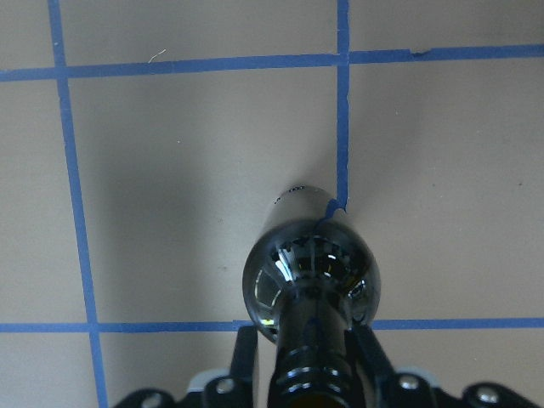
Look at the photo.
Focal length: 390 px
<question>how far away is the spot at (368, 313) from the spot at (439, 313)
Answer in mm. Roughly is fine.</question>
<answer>205 mm</answer>
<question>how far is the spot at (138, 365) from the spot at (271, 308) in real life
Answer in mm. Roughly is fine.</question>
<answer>271 mm</answer>
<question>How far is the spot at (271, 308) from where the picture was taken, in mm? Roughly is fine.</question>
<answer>186 mm</answer>
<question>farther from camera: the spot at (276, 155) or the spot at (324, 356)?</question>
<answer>the spot at (276, 155)</answer>
